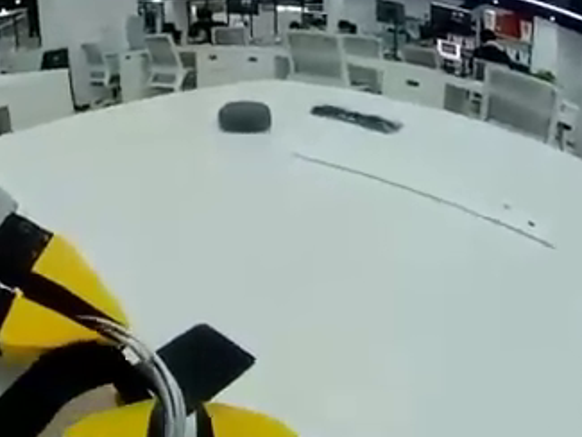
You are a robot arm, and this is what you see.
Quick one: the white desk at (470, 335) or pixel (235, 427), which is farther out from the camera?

The white desk at (470, 335)

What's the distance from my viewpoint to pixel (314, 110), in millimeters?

635 mm

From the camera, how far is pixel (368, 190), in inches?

14.2 in

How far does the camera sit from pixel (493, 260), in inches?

10.6 in

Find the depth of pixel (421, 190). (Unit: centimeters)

37.3 cm

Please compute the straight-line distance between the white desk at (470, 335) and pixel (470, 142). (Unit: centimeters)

52.2 cm

